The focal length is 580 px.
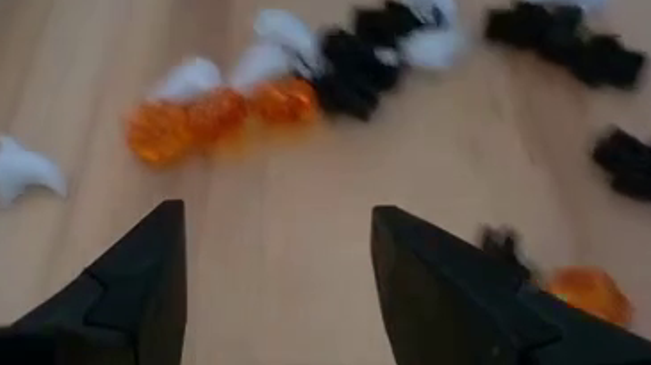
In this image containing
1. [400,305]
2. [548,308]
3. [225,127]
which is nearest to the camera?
[548,308]

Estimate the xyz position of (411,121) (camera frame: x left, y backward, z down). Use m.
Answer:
(-0.029, -0.207, -0.022)

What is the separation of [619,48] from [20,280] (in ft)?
0.706

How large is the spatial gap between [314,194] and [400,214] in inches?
3.54

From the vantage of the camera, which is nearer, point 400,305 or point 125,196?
point 400,305

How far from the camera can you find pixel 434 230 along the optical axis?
0.320 ft

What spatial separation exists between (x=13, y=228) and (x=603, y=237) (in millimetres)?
189

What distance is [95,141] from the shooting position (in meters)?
0.209

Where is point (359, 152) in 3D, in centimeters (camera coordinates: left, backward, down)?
(-1.1, -20.0, -1.1)

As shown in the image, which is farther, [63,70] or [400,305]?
[63,70]

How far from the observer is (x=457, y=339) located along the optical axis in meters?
0.080

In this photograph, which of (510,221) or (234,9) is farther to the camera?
(234,9)

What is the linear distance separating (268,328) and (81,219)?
0.076 m

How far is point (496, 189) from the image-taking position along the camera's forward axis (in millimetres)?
191

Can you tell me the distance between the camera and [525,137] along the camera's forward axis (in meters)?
0.201

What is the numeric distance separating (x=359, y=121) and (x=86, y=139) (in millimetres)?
102

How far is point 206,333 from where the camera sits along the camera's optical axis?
0.169 meters

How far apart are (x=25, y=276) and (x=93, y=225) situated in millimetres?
27

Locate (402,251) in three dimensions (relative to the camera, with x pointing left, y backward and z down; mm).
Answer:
(-12, -95, 11)

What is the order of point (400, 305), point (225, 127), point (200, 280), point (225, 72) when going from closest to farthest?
point (400, 305) < point (200, 280) < point (225, 127) < point (225, 72)

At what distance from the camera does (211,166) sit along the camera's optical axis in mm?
200

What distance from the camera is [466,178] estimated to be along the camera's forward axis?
19.3 centimetres

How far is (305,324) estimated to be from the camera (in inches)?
6.67
